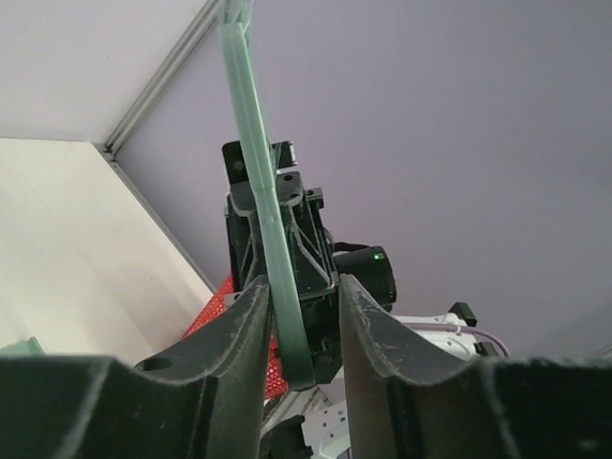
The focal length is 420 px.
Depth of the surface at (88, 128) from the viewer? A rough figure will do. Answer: roughly 95 centimeters
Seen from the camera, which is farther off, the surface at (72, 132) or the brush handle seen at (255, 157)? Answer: the surface at (72, 132)
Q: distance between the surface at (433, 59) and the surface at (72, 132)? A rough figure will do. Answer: roughly 77 centimeters
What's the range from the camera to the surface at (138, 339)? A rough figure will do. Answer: roughly 70 centimeters
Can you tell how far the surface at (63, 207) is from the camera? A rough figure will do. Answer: roughly 78 centimeters
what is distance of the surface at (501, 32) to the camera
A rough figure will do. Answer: roughly 74 centimeters
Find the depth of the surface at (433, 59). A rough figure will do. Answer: roughly 79 centimeters
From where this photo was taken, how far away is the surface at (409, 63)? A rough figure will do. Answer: roughly 80 centimeters
